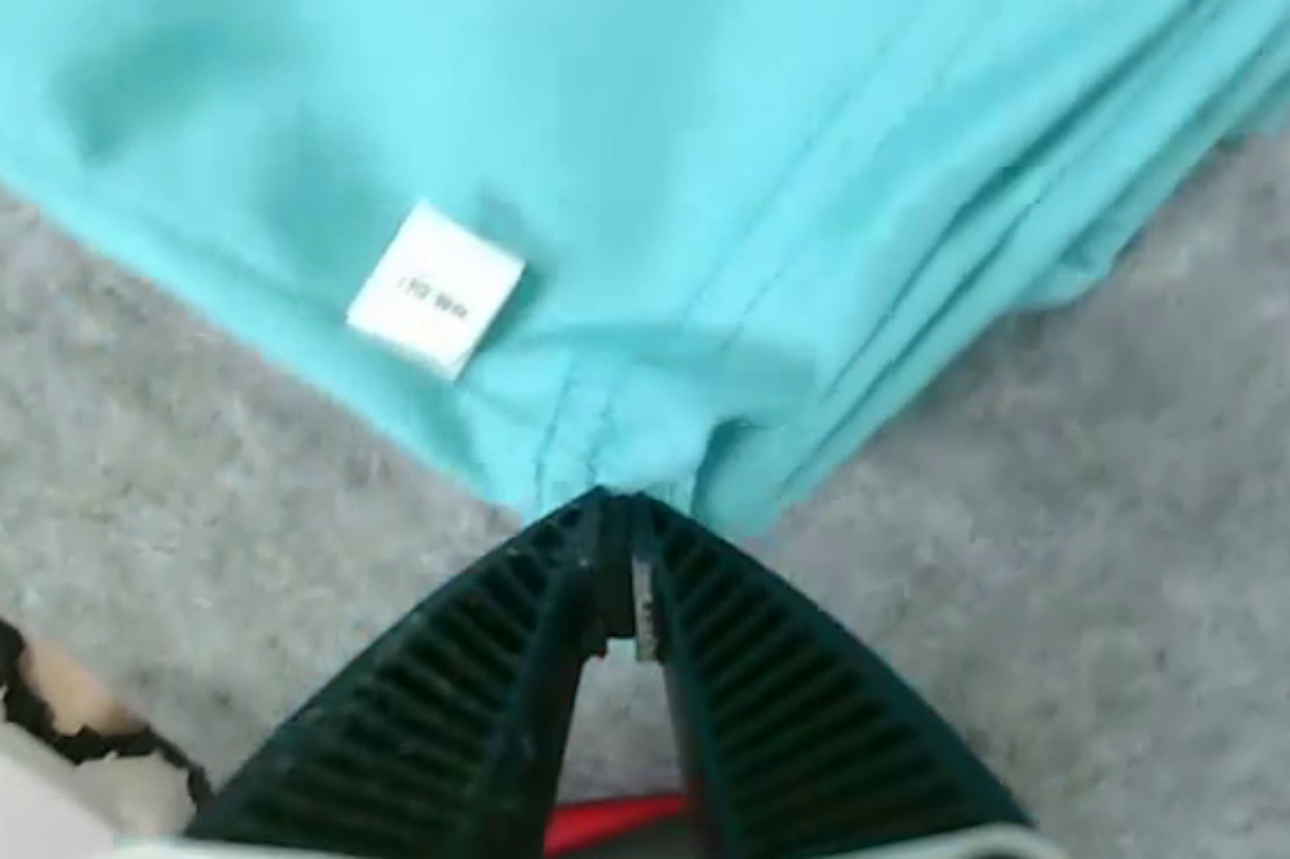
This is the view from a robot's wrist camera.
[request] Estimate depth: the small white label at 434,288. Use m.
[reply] 0.152m
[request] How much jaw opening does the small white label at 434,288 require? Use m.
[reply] 0.019m
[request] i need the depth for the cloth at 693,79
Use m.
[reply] 0.133m
